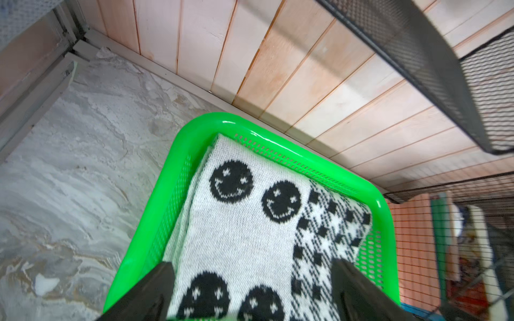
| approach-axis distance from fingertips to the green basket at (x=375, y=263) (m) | 0.13 |
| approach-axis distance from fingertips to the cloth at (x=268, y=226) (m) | 0.13 |
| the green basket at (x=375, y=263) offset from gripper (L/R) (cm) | 20 right |
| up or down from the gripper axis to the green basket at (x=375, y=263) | down |
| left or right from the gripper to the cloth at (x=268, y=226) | right |
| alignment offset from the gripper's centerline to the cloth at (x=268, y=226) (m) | 0.02 right / 0.11 down |
